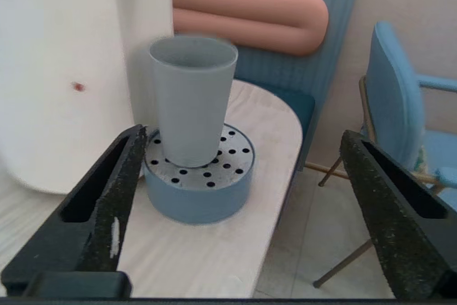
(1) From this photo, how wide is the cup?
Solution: 66 millimetres
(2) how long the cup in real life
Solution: 131 millimetres
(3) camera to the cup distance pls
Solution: 299 millimetres
